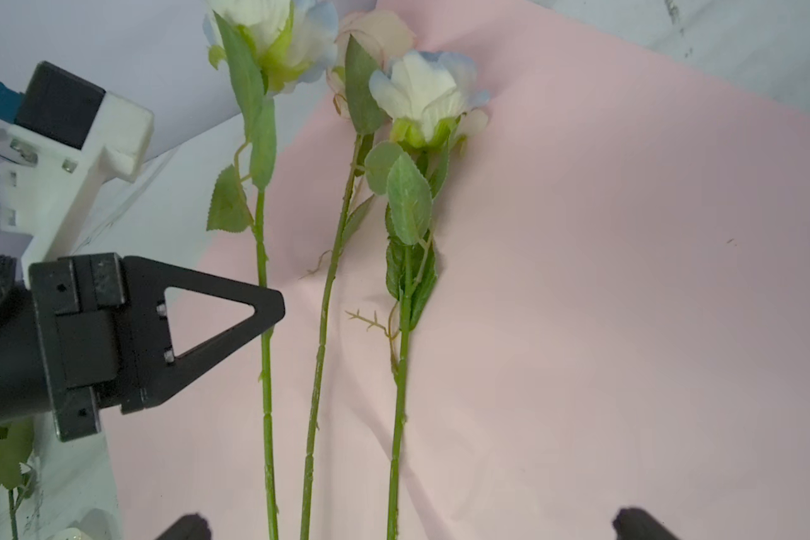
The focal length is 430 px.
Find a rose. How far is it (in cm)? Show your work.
Pixel: (424, 93)
Edges: (389, 114), (476, 75)
Size in the image = sqrt((476 - 389)^2 + (114 - 75)^2) = 95 px
Actual size ≈ 5.9 cm
Depth = focal length * actual size / size in the image = 430 * 5.9 / 95 = 26.7 cm
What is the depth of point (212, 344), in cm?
21.2
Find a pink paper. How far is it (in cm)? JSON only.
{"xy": [718, 335], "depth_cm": 19.1}
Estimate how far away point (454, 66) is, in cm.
26.0
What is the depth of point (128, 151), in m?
0.19
